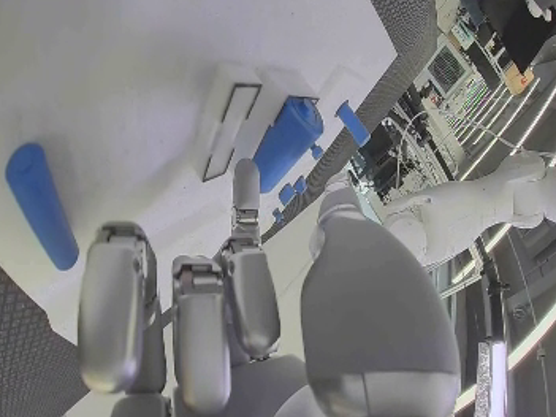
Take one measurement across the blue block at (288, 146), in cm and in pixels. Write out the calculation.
Physical size ≈ 2.5 cm
Edges: (266, 132), (302, 155)
Apparent size = √((302 − 266)² + (155 − 132)²) = 43 px
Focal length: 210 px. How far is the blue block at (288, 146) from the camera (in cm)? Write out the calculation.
Depth = focal length × physical size ÷ apparent size = 210 × 2.5 ÷ 43 = 12.2 cm
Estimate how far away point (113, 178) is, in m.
0.08
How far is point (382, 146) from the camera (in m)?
1.54
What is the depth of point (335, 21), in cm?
11.2
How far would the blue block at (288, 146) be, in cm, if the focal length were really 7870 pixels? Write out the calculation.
Depth = focal length × physical size ÷ apparent size = 7870 × 2.5 ÷ 43 = 457.6 cm
